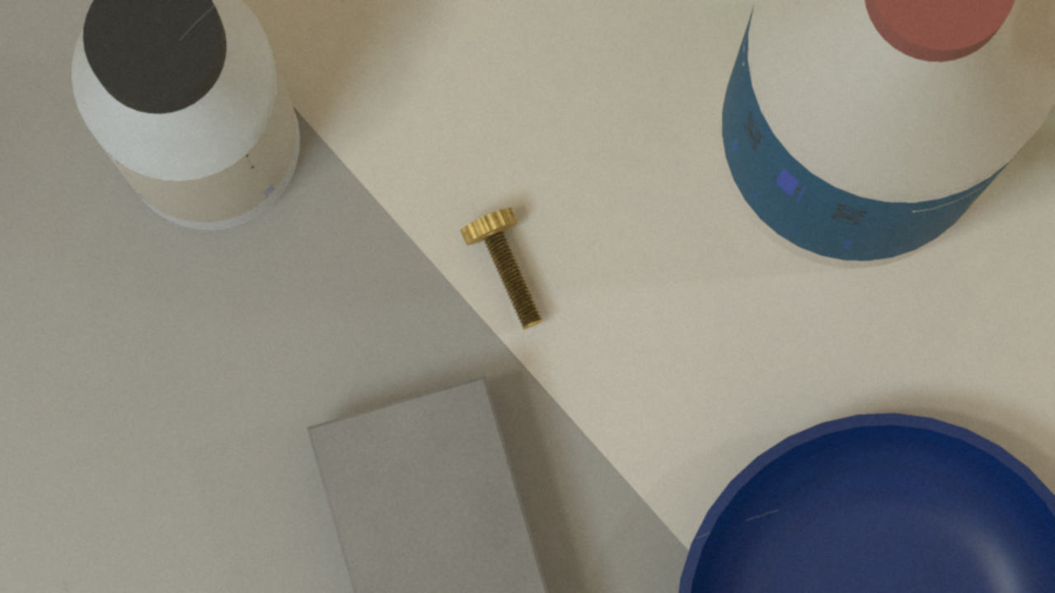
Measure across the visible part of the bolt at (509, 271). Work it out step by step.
Physical span ≈ 3.0 cm
Edge pixels: (484, 215), (533, 325)
Span in pixels = √((533 - 484)² + (325 - 215)²) = 120 px
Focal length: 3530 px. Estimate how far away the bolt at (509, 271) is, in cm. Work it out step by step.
Distance from the camera = focal length × physical span / span in pixels = 3530 × 3.0 / 120 = 88.2 cm
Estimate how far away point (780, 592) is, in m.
0.886
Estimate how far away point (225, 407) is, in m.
0.896
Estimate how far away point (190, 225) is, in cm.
89.4
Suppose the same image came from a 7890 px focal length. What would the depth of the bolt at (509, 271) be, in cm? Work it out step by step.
Distance from the camera = focal length × physical span / span in pixels = 7890 × 3.0 / 120 = 197.2 cm
